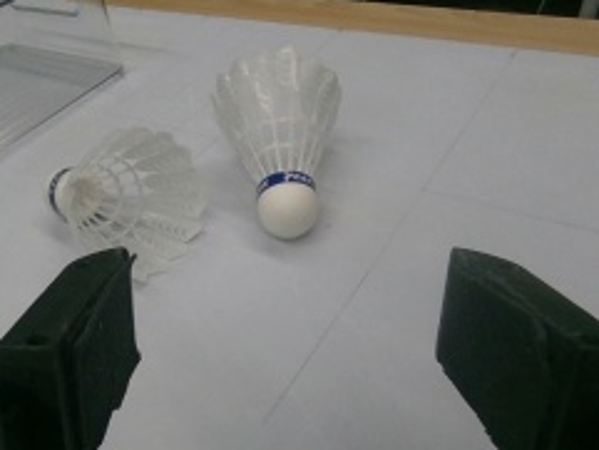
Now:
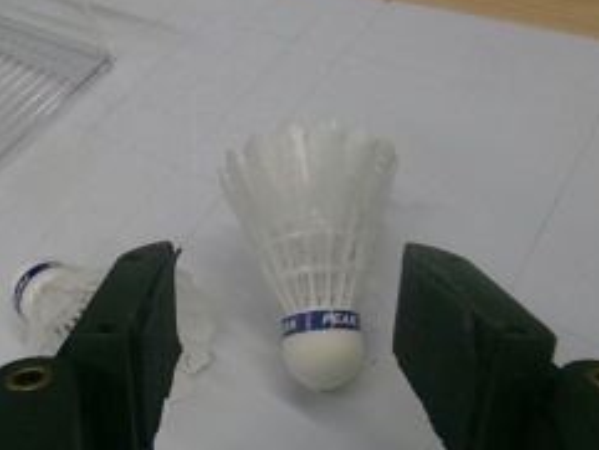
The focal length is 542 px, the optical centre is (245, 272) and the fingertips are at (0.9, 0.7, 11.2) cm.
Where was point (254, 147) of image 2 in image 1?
[237, 67]
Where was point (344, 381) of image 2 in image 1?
[304, 229]
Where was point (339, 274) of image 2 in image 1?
[299, 149]
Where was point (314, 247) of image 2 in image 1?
[280, 129]
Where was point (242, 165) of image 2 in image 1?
[228, 83]
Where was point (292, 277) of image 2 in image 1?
[264, 153]
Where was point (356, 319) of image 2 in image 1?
[312, 181]
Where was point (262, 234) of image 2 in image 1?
[242, 129]
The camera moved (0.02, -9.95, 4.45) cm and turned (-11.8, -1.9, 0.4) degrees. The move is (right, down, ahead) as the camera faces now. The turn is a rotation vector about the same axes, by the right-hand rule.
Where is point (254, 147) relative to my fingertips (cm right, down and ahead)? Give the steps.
In image 1: (237, 67)
Lens distortion: small
With the camera's turn undone = (237, 67) rotated by (11.8, 1.9, -0.4) degrees = (253, -74)
Disparity in y = -74 - 147 = -221 px
Pixels from centre = -74 - 272 = -346 px
Depth = (focal length · move down - pixels from centre · move ahead) / disparity = (542 · (-9.95) - (-346) · 4.45) / (-221) = (-5392.9 - (-1539.7)) / (-221) = -3853.2 / (-221) = 17.4 cm
Right of the camera = (x - centre x) · depth / focal length = (254 - 245) · 17.4 / 542 = 0.3 cm
Down from the camera = (y - centre y) · depth / focal length = (147 - 272) · 17.4 / 542 = -4.0 cm
From the fingertips = (right, down, depth) - fingertips = (0.3, -4.0, 17.4) - (0.9, 0.7, 11.2) = (-0.6, -4.7, 6.2) cm
Would the fingertips close on that exact spot? no
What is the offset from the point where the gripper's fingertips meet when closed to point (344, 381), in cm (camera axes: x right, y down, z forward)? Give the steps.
In image 1: (304, 229)
Lens distortion: small
With the camera's turn undone = (304, 229) rotated by (11.8, 1.9, -0.4) degrees = (324, 112)
Disparity in y = 112 - 381 = -269 px
Pixels from centre = 112 - 272 = -160 px
Depth = (focal length · move down - pixels from centre · move ahead) / disparity = (542 · (-9.95) - (-160) · 4.45) / (-269) = (-5392.9 - (-712)) / (-269) = -4680.9 / (-269) = 17.4 cm
Right of the camera = (x - centre x) · depth / focal length = (344 - 245) · 17.4 / 542 = 3.2 cm
Down from the camera = (y - centre y) · depth / focal length = (381 - 272) · 17.4 / 542 = 3.5 cm
From the fingertips = (right, down, depth) - fingertips = (3.2, 3.5, 17.4) - (0.9, 0.7, 11.2) = (2.3, 2.8, 6.2) cm
Would the fingertips close on that exact spot? no
